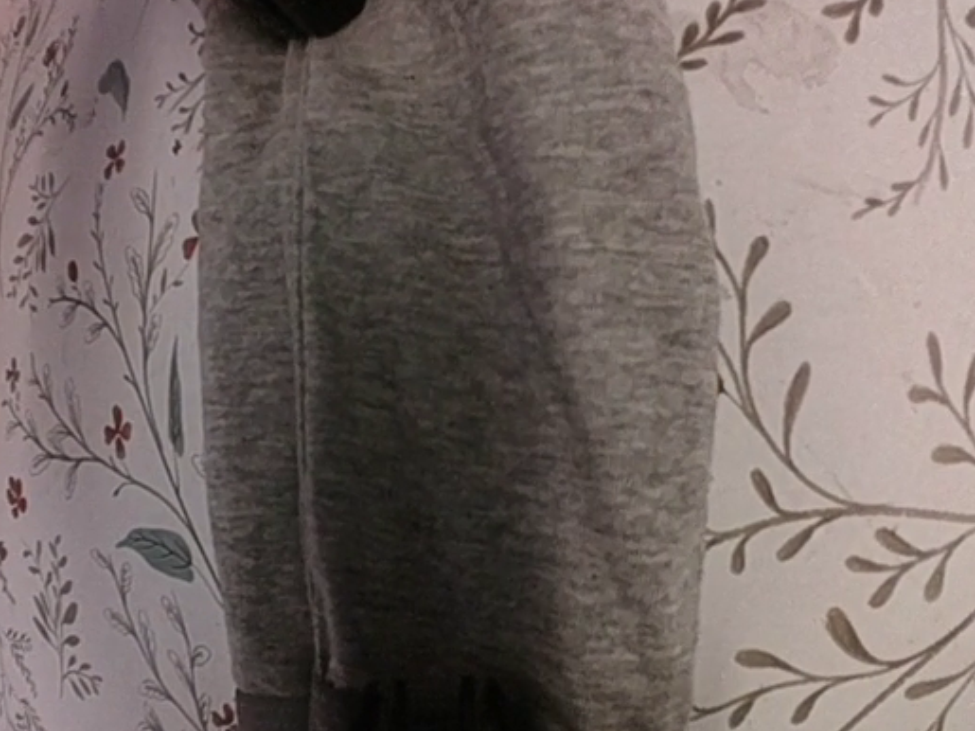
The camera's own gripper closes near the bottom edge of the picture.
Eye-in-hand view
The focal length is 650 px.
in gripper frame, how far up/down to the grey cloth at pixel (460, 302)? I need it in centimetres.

5 centimetres up

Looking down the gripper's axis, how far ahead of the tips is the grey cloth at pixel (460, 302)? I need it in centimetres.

4 centimetres

